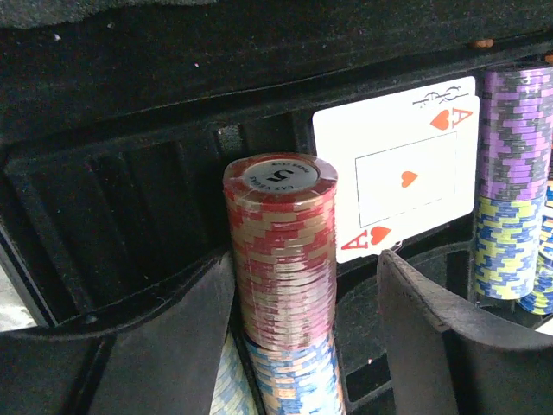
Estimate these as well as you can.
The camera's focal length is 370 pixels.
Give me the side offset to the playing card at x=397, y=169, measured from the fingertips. 0.040 meters right
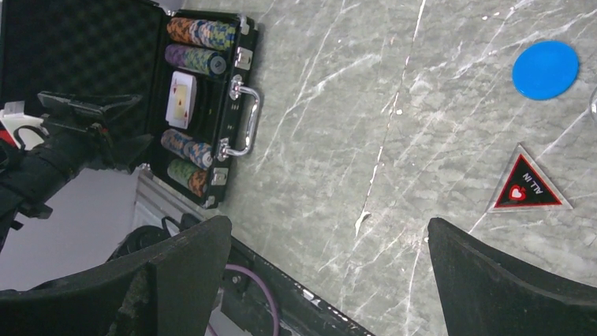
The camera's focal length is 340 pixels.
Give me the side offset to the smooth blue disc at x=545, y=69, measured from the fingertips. 0.183 meters right
